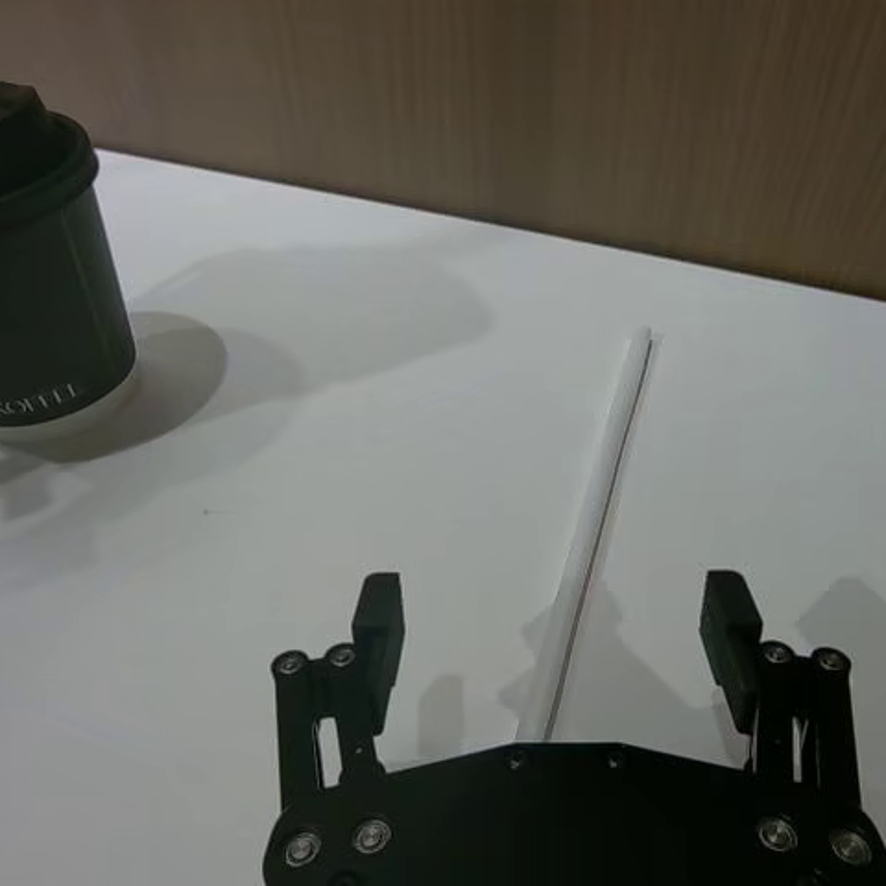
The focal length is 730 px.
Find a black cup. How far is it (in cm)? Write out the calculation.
Pixel: (21, 331)
Edge pixels: (23, 87), (23, 438)
Size in pixels = 438 - 87 = 351 px
Physical size ~ 11.9 cm
Depth = focal length * physical size / size in pixels = 730 * 11.9 / 351 = 24.7 cm
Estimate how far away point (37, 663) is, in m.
0.207
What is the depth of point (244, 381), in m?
0.303
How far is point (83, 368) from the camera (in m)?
0.262
